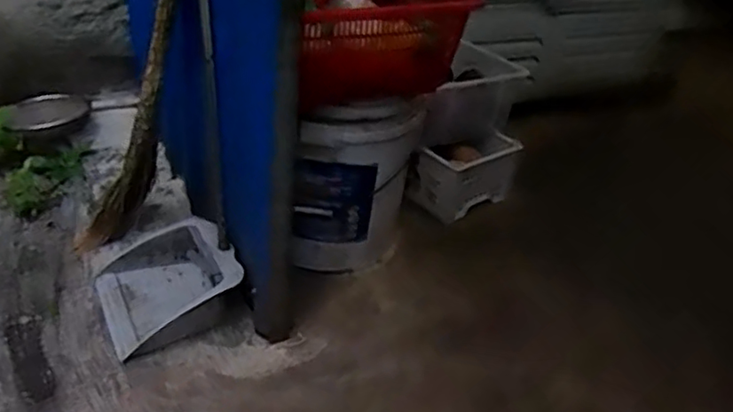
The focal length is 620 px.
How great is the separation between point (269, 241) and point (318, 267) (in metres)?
0.270

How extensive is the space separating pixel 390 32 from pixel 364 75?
0.088m

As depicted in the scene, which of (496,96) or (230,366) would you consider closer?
(230,366)

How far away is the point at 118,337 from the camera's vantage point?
1156 millimetres

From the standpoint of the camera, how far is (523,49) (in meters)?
2.084

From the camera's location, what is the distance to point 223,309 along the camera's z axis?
1184 millimetres

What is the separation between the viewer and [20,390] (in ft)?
3.581

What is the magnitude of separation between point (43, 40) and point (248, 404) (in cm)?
134.0

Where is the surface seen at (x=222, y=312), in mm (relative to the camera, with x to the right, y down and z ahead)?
(-276, 203, 1187)

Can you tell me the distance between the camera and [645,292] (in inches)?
60.42

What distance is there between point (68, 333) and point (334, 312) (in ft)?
1.694

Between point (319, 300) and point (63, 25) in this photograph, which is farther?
point (63, 25)

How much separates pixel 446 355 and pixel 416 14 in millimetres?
616

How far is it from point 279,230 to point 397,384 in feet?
1.135

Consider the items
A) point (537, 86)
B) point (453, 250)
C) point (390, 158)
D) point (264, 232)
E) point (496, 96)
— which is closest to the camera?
point (264, 232)

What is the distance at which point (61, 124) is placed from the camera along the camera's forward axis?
171.1 cm

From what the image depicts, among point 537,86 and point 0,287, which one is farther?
point 537,86

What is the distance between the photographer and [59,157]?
164.9 cm

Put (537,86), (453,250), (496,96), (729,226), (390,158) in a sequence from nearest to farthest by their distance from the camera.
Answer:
(390,158), (453,250), (496,96), (729,226), (537,86)

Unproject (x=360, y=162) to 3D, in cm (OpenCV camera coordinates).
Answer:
(-1.1, -8.6, 123.4)

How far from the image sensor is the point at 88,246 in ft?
4.491

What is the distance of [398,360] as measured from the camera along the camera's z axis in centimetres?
115.6

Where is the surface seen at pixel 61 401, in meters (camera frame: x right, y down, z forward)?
(-0.525, 0.337, 1.070)
